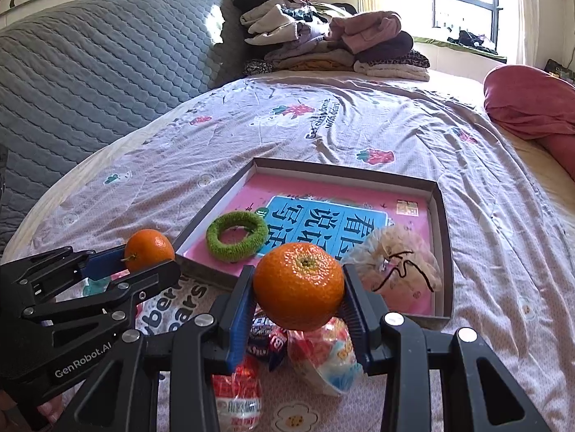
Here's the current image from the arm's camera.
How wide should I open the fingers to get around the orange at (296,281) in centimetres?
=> about 3.6 cm
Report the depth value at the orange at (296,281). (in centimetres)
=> about 9.3 cm
